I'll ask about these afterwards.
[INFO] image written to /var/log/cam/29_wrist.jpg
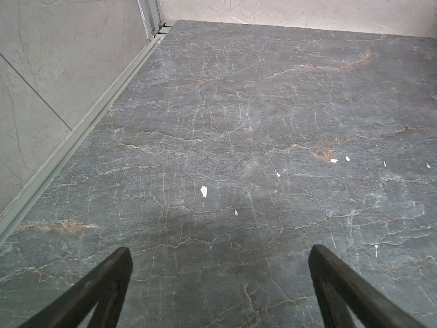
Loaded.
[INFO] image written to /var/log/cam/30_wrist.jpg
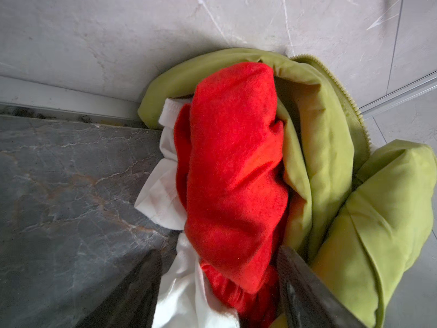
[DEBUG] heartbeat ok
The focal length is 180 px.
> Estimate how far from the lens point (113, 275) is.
4.7 inches.
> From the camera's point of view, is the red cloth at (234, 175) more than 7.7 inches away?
no
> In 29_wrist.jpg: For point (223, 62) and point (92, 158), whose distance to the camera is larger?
Point (223, 62), it's more distant.
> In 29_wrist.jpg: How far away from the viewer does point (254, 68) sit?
Roughly 10.2 inches from the viewpoint.
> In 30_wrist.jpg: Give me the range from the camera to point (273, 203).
Close to 4.3 inches.
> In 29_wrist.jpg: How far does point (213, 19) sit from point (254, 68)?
Looks like 7.9 inches.
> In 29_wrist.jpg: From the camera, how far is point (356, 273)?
Approximately 2.8 inches.
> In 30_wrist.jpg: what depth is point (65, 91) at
Estimated at 5.9 inches.
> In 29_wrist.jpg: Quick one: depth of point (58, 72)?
Roughly 9.6 inches from the viewpoint.
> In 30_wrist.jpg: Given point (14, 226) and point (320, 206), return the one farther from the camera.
My answer is point (320, 206).
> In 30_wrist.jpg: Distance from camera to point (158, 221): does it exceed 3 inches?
yes
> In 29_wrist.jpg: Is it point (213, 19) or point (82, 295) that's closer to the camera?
Looks like point (82, 295).
